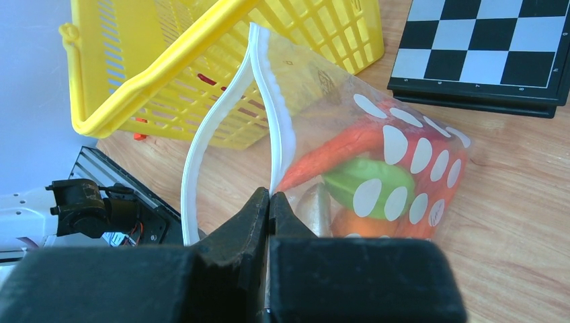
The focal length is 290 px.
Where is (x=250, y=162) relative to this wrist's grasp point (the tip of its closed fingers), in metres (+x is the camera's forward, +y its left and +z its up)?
(0.310, 0.044, 0.014)

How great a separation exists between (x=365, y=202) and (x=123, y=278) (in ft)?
0.541

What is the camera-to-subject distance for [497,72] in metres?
0.284

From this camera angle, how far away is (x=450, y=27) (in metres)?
0.315

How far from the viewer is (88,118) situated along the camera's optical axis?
27.5cm

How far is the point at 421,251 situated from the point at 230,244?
2.21 inches

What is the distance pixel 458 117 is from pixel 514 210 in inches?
4.39

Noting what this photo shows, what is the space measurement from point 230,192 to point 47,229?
275 mm

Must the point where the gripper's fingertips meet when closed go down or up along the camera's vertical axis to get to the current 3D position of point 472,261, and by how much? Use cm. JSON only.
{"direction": "down", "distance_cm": 8.6}

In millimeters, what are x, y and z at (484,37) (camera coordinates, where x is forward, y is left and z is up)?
(296, -211, 127)

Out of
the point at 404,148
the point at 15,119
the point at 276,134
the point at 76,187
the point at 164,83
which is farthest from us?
the point at 15,119

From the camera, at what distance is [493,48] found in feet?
0.954

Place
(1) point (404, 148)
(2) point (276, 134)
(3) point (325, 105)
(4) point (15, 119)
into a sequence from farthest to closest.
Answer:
(4) point (15, 119)
(1) point (404, 148)
(3) point (325, 105)
(2) point (276, 134)

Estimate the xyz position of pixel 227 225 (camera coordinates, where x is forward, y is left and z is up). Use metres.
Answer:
(0.096, 0.018, -0.022)

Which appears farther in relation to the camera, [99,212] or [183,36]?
[99,212]

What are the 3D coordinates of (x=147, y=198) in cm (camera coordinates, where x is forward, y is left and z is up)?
(56.5, 26.4, -7.5)

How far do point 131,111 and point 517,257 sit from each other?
0.388m

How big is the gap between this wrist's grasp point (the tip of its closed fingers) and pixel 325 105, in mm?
60

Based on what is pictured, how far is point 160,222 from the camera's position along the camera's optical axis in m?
0.522

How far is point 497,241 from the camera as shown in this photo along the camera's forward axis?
0.937ft

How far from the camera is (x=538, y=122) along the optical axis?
28.9 cm

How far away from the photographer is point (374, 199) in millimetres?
185

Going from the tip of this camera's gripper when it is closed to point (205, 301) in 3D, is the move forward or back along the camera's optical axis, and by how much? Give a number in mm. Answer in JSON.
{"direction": "back", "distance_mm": 105}

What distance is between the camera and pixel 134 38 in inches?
15.63

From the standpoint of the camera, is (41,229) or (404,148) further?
(41,229)

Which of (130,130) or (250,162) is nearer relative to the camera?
(130,130)

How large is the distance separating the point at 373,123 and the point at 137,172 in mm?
554
